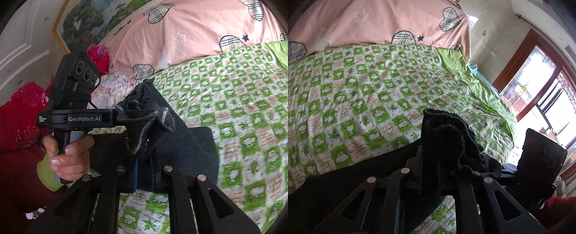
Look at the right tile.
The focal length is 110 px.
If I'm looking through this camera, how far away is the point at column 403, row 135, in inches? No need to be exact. Its depth is about 9 inches.
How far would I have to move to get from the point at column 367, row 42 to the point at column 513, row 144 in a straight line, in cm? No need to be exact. approx 81 centimetres
